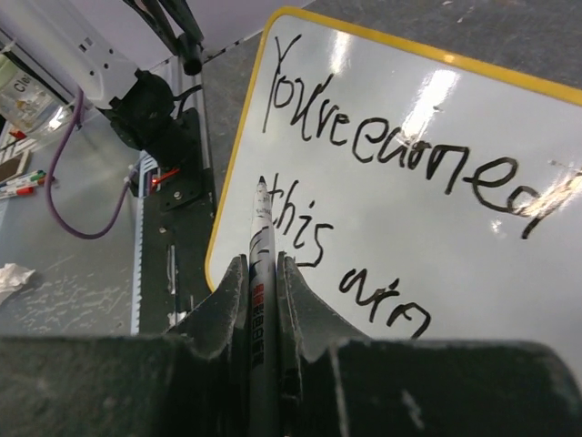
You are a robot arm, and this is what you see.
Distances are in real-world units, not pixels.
The point at (55,302) lies at a distance from the point at (146,223) of about 17.6 centimeters.
The point at (235,75) lies at a distance from the point at (216,175) of about 21.6 centimeters.
The point at (85,287) lies at a distance from the point at (405,78) of about 50.3 centimeters.
Checking the point at (85,287) against the point at (524,339), the one with less depth is the point at (524,339).
